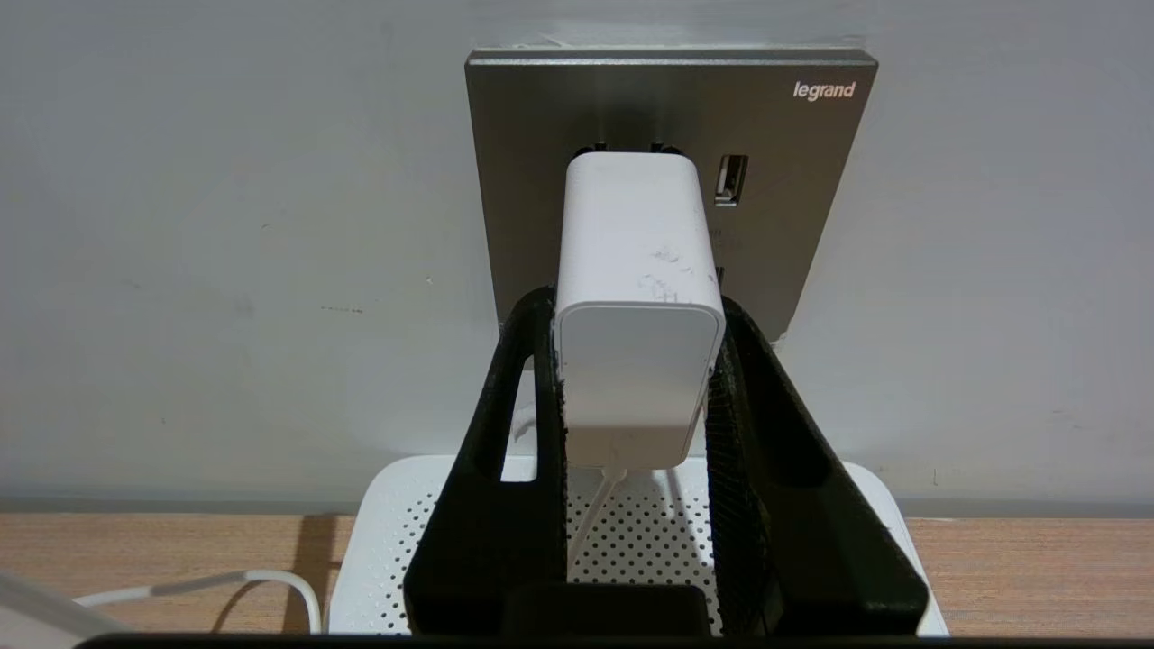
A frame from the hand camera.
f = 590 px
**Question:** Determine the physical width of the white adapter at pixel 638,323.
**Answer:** roughly 2.9 cm

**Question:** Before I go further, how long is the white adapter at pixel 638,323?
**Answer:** 7.0 cm, roughly.

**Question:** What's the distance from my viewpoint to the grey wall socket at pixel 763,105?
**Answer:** It's roughly 12.4 cm from the lens.

